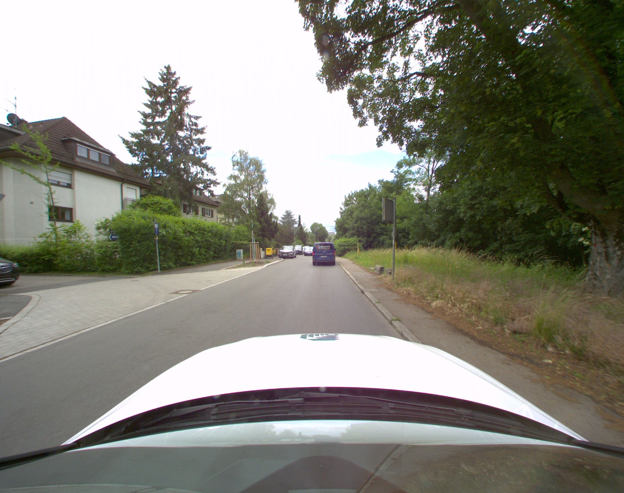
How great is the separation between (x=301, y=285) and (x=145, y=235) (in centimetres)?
1049

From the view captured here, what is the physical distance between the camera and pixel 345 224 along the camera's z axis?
133 ft

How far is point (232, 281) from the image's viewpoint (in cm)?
1048

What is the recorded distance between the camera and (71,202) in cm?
1894

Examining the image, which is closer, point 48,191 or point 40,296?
point 40,296

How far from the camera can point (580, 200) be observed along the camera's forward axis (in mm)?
5290

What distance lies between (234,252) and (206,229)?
727cm

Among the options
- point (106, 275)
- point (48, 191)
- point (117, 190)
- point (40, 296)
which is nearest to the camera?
point (40, 296)

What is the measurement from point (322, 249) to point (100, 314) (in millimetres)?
14019

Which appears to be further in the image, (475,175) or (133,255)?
(133,255)

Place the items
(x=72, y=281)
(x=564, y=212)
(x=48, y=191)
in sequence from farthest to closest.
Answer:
(x=48, y=191) → (x=72, y=281) → (x=564, y=212)

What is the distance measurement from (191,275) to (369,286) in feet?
32.0

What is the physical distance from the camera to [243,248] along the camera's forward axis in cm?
2721

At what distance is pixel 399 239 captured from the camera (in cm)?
2970

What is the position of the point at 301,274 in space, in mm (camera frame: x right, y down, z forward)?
(-824, 1596, 12825)

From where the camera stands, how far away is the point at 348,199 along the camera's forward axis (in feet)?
216

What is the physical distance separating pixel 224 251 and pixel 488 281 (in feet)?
76.7

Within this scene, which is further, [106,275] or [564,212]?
[106,275]

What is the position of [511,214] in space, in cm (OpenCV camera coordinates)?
(1420, -220, 1703)

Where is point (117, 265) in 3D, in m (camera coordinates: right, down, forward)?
(-11.65, 1.21, 13.70)

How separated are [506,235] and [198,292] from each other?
20.5 meters

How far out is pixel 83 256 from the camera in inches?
545

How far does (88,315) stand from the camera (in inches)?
205
